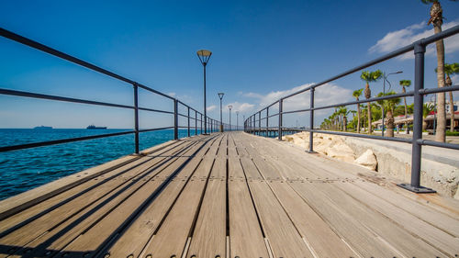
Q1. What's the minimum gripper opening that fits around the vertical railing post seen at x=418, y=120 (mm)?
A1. 50 mm

